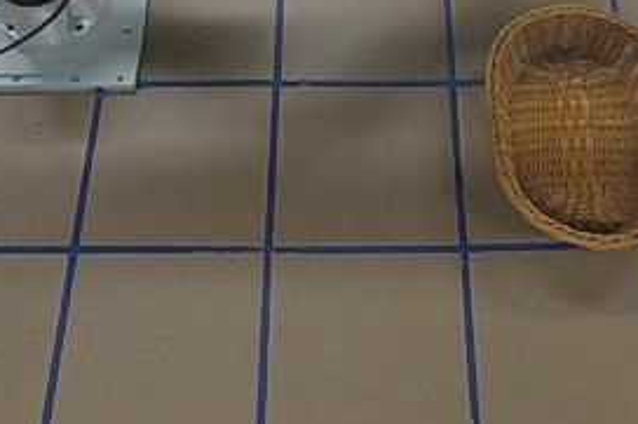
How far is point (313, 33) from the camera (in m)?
1.221
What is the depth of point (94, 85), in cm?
117.8
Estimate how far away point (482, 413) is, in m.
0.966
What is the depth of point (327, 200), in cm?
109.5
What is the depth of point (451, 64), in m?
1.194
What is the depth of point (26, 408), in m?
0.971
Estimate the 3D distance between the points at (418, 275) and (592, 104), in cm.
33.0
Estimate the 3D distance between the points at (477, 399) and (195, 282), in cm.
35.8
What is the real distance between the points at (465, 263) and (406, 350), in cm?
12.9
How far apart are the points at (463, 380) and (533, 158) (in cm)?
29.5
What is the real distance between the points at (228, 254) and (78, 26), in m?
0.388
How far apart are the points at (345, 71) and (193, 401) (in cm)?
47.3
